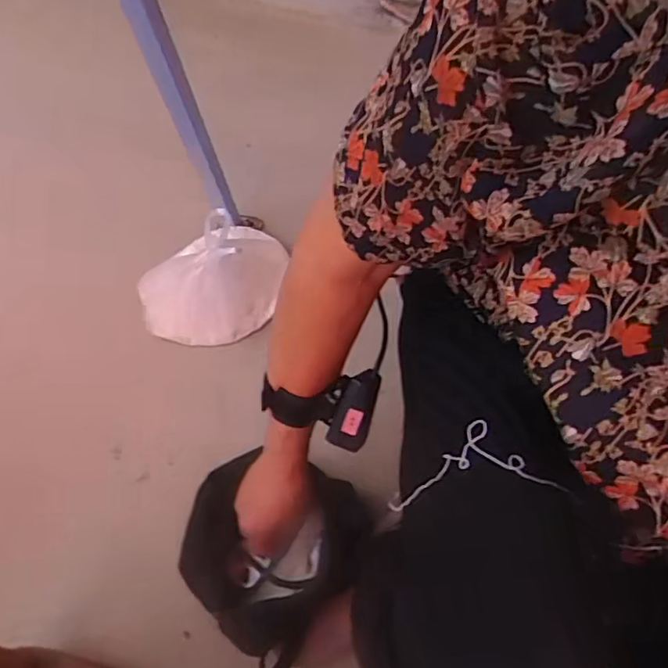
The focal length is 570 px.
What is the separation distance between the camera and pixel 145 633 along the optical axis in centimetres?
70.0

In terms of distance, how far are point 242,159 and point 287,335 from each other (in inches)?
26.48

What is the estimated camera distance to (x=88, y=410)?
2.713ft

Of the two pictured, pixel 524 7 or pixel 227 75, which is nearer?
pixel 524 7

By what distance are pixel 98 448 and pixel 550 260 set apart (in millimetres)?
700

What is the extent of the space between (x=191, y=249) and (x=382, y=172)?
0.61 m

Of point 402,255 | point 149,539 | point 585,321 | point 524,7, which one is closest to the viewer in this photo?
point 524,7

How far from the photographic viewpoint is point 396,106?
0.916ft

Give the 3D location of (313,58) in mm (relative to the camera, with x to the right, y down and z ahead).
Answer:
(-39, -523, 1082)

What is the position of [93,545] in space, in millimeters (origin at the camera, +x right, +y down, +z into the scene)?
(-304, 268, 722)

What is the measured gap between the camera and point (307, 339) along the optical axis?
43.4 centimetres

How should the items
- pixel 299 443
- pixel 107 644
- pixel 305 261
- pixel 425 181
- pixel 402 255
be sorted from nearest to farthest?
1. pixel 425 181
2. pixel 402 255
3. pixel 305 261
4. pixel 299 443
5. pixel 107 644

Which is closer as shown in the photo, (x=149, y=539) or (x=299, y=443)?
(x=299, y=443)

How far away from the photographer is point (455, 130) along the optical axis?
262mm

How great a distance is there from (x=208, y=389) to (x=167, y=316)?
11.9cm

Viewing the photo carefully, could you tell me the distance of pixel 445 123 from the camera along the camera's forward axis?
0.854 feet

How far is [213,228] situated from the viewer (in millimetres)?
880

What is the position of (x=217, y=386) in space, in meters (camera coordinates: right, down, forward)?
(-0.167, 0.076, 0.820)

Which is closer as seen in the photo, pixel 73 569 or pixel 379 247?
pixel 379 247

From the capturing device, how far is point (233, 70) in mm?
1055

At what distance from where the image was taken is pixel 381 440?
66.2cm

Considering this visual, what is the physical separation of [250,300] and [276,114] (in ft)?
1.33

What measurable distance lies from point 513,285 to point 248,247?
1.884 feet
